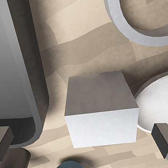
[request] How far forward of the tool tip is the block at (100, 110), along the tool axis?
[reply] 24 millimetres.
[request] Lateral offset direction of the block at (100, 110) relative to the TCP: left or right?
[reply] Right.
